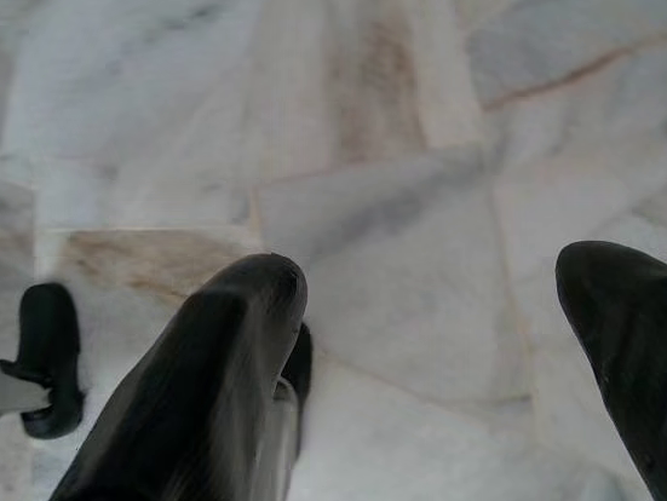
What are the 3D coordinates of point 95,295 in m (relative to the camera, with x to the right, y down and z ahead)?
(-0.315, 0.060, 0.655)

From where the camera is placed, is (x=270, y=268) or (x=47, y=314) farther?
(x=47, y=314)

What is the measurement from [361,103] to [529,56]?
24.3 centimetres

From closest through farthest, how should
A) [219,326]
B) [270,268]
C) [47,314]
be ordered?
1. [219,326]
2. [270,268]
3. [47,314]

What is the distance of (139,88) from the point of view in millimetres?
651

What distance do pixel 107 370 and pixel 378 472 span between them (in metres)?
0.381

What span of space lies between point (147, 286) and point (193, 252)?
0.247 feet

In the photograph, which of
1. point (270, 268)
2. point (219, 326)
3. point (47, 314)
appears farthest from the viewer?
point (47, 314)

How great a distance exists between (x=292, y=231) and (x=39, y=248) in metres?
0.336

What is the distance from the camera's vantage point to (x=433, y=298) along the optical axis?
2.122ft

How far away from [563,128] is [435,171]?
0.616 feet

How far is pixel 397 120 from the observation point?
64.9 cm

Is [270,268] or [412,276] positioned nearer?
[270,268]

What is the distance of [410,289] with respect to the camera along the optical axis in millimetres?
647

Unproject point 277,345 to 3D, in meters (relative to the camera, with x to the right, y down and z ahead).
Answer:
(-0.010, 0.017, 0.090)

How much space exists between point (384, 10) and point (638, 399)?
675 mm

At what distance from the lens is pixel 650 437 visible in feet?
0.229

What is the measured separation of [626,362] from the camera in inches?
2.92

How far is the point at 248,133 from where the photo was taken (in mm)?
650

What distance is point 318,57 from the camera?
2.133 feet

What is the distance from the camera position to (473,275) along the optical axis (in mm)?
646

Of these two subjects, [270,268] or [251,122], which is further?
[251,122]

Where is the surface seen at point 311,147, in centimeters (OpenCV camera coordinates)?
(-3.0, -13.7, 64.9)
